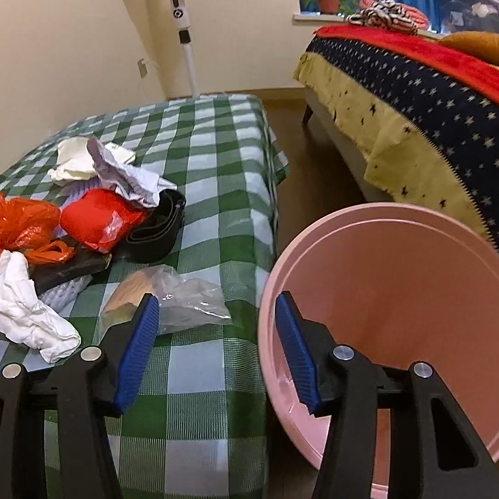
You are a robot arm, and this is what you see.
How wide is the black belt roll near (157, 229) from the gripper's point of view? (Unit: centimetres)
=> around 3.1 cm
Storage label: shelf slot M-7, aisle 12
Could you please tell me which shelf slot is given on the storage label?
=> M-7
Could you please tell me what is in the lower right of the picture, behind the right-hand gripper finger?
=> It is a large pink bin.
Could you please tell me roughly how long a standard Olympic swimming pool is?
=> 50 metres
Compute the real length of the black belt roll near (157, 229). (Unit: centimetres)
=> around 6.8 cm
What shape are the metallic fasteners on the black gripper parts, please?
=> They are round.
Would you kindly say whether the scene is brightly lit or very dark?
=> Fairly brightly lit
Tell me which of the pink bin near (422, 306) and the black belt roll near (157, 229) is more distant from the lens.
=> the pink bin
